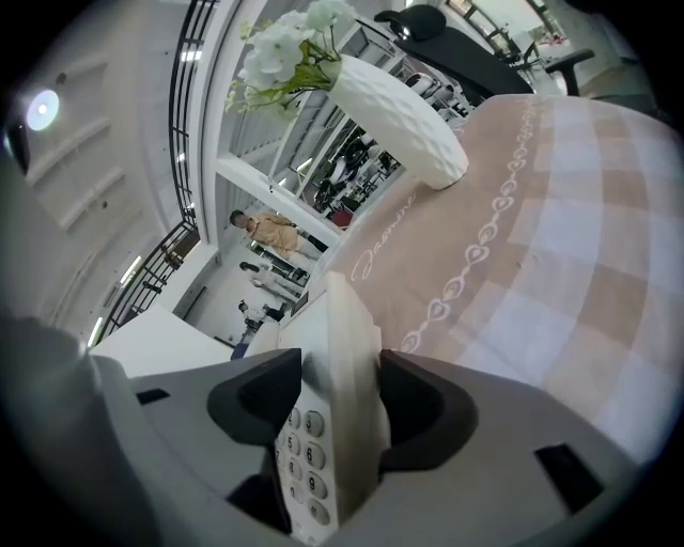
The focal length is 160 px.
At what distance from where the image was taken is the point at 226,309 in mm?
3731

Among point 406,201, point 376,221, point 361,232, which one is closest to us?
point 406,201

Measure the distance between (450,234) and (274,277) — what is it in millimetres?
3486

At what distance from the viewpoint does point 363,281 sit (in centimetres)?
22.3

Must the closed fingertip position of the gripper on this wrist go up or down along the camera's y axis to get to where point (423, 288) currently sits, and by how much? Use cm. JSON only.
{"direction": "up", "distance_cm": 3.9}

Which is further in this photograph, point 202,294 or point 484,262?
point 202,294

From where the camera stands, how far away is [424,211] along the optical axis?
184 millimetres

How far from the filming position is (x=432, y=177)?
0.529 ft

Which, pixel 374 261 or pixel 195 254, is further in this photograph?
pixel 195 254

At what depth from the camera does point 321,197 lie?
182.4 centimetres

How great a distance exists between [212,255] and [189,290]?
37.11 inches

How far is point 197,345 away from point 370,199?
2965 mm

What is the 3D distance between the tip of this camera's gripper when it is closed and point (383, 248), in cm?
16.4

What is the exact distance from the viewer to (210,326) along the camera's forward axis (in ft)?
11.055

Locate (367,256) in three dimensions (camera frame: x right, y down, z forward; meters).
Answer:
(0.043, -0.025, 0.257)

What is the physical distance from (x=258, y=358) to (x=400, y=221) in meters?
0.234

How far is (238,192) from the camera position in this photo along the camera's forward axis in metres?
3.057

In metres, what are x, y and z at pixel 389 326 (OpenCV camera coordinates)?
(0.044, 0.048, 0.136)

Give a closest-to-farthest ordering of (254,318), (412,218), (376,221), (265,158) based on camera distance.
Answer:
1. (412,218)
2. (376,221)
3. (265,158)
4. (254,318)

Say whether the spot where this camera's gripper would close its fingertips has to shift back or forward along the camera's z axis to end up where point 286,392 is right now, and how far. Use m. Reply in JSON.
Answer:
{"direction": "back", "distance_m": 0.029}

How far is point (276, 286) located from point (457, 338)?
11.584ft

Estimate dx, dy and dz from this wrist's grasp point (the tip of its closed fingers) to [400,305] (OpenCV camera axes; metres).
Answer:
(0.061, -0.023, 0.033)

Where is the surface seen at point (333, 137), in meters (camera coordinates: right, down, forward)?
(-0.057, -1.215, 1.204)

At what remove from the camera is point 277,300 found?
182.88 inches

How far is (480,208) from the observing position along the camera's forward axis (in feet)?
0.355

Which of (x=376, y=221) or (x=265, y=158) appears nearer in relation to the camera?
(x=376, y=221)

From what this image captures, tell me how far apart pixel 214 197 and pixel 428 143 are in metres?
3.011
